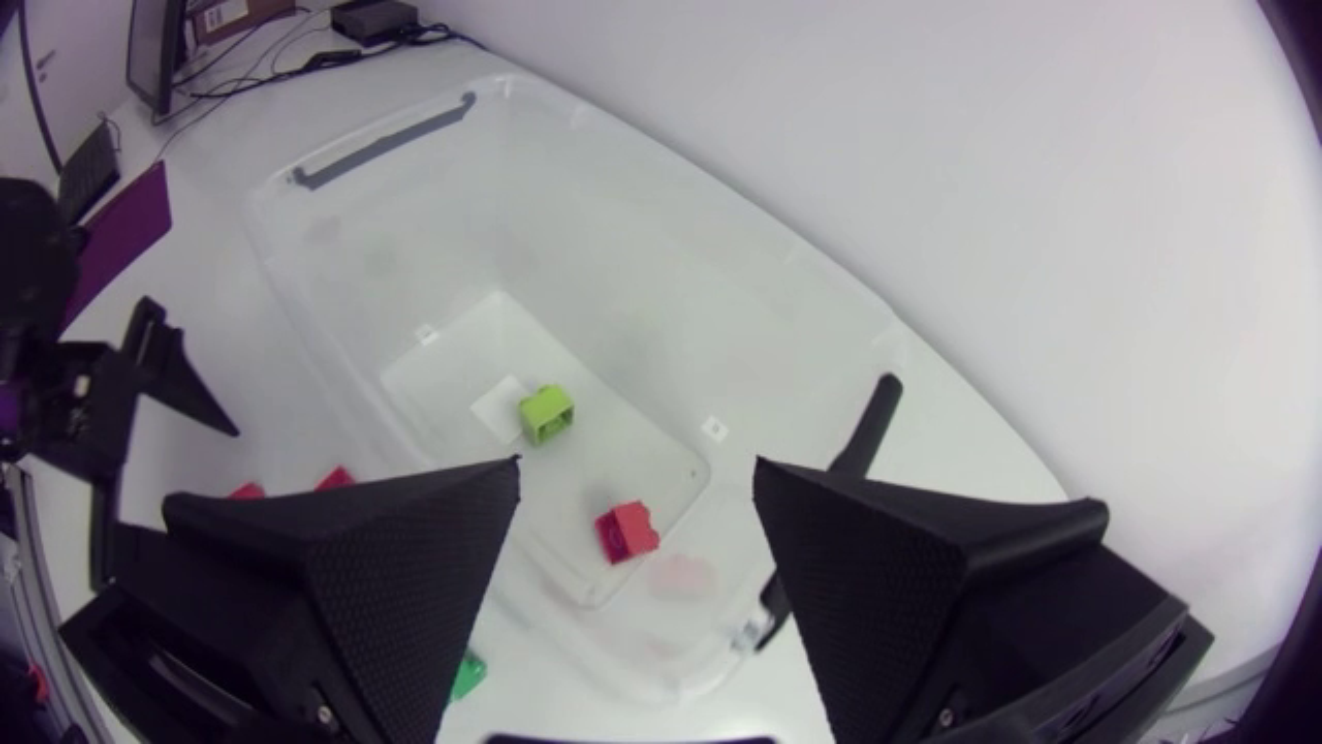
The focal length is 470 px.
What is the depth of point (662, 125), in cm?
55.2
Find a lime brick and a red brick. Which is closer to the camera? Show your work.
Lime brick: at (546, 414), depth ≈ 29.1 cm
Red brick: at (626, 530), depth ≈ 25.3 cm
Comparison: 25.3 < 29.1
Answer: red brick
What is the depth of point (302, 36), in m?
0.659
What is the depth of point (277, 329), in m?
0.307
